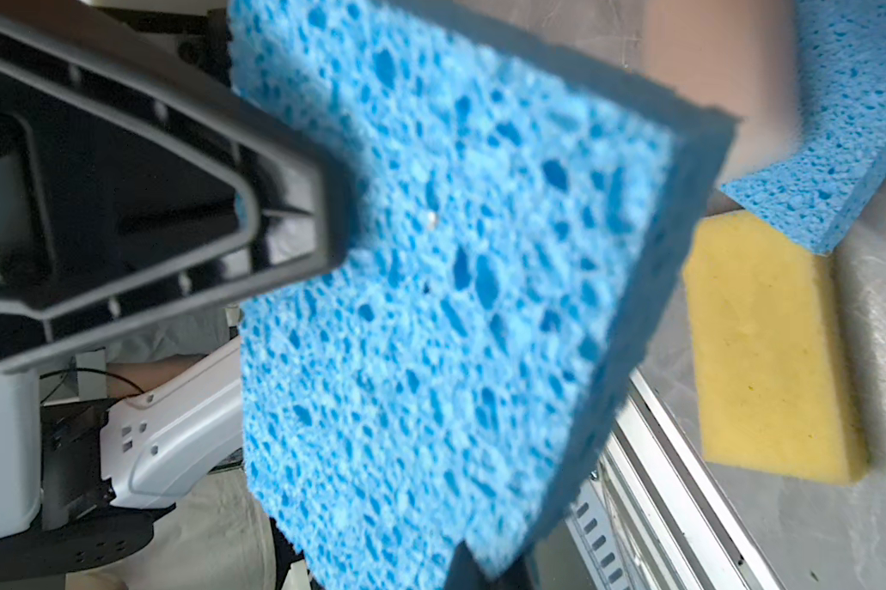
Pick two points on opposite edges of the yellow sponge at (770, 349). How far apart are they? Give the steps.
True size ≈ 6.8 cm
Edges: (694, 359), (841, 341)
Size in the image = √((841 - 694)² + (359 - 341)²) = 148 px
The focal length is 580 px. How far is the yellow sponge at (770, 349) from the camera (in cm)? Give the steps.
Distance = focal length · true size / size in the image = 580 · 6.8 / 148 = 26.6 cm
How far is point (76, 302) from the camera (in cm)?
9.8
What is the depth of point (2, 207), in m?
0.103
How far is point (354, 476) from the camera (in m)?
0.101
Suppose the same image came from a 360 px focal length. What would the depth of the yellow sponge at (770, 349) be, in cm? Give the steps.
Distance = focal length · true size / size in the image = 360 · 6.8 / 148 = 16.5 cm
